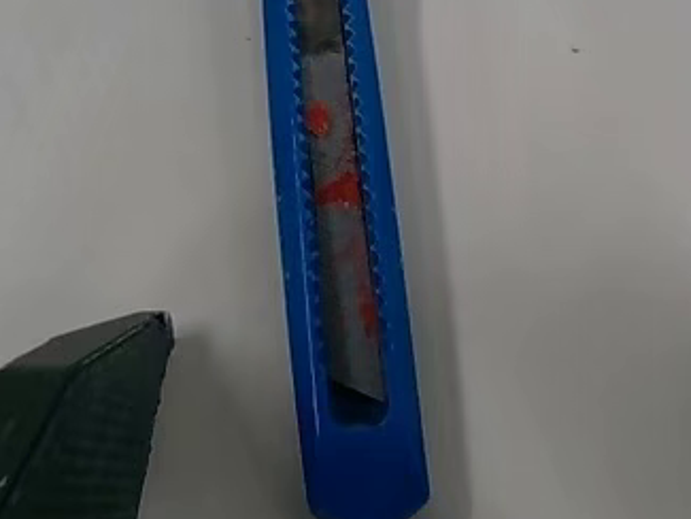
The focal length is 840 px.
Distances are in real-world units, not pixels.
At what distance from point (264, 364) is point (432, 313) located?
2.2 cm

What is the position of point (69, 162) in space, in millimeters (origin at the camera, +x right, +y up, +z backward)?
(-38, 13, -118)

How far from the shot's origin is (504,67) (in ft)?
0.391

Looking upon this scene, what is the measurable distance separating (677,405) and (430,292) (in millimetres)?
35

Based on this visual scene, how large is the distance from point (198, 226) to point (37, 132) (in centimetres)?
2.9

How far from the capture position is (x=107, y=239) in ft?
0.371

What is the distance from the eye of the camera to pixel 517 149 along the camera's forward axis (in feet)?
0.375

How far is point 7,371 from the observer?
7.7 centimetres

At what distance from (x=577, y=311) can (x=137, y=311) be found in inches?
2.22

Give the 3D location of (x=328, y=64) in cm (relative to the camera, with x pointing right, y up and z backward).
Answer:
(-0.2, 2.7, -11.7)

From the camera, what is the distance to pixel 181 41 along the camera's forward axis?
123 millimetres

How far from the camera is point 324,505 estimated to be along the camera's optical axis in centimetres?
9.6

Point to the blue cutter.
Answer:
(341, 162)

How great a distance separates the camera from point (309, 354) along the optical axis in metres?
0.102

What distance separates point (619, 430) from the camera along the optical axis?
0.103 m
